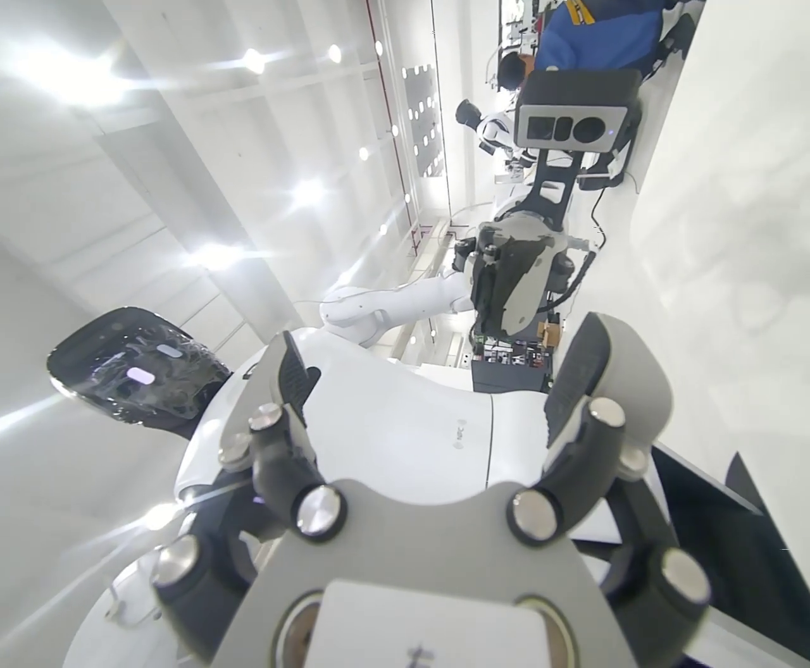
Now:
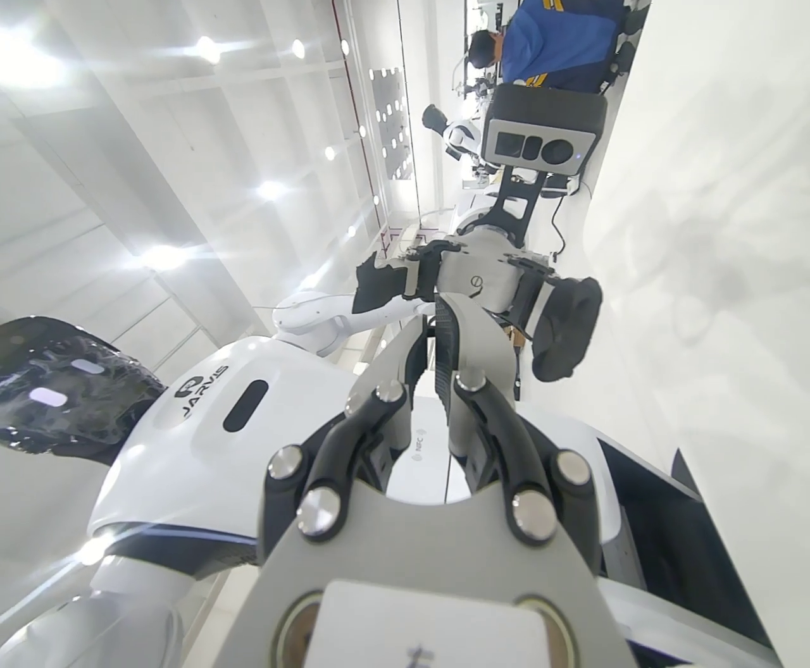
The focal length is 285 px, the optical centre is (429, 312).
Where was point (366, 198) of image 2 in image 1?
[398, 197]
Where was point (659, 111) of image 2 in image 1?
[720, 95]
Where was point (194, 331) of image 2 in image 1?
[241, 324]
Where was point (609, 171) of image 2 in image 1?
[662, 160]
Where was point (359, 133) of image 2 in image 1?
[392, 132]
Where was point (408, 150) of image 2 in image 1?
[439, 147]
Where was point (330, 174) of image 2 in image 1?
[364, 175]
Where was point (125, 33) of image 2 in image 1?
[182, 50]
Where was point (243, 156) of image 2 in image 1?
[286, 160]
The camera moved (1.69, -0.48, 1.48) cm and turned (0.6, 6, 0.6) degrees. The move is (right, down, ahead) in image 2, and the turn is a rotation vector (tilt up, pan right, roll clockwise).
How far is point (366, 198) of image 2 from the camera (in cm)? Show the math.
Match in image 1: (398, 197)
Lens distortion: small
Corrected for the turn = (398, 197) rotated by (-0.6, -6, -0.6) degrees = (366, 199)
Shift in y = 199 − 198 = 1 px, too small to triangulate
Depth ≈ 667.5 cm
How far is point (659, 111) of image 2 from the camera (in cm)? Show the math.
Match in image 1: (720, 95)
Lens distortion: small
Corrected for the turn = (720, 95) rotated by (-0.6, -6, -0.6) degrees = (661, 117)
Shift in y = 117 − 111 = 6 px, too small to triangulate
Depth ≈ 33.1 cm
